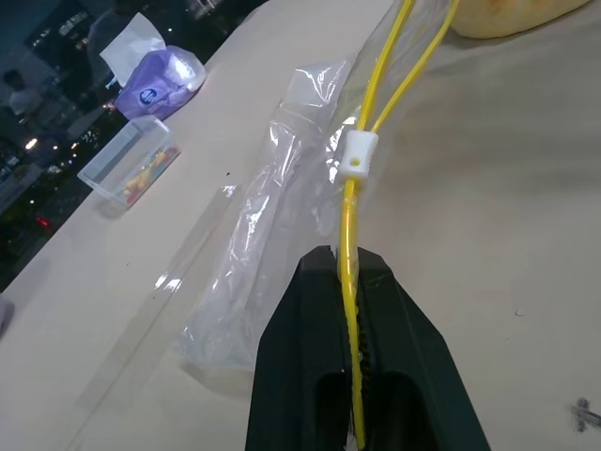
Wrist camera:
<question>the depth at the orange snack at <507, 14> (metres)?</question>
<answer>Around 0.189 m.</answer>
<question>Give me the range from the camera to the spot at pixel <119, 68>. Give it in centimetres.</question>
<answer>I'd say 57.3 cm.</answer>
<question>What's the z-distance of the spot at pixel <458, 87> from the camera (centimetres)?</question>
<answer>It's roughly 19.9 cm from the lens.</answer>
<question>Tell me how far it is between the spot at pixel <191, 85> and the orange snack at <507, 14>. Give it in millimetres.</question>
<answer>Estimated: 469 mm.</answer>
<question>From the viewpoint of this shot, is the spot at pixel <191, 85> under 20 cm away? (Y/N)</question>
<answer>N</answer>
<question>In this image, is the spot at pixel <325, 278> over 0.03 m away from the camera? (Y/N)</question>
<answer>Y</answer>
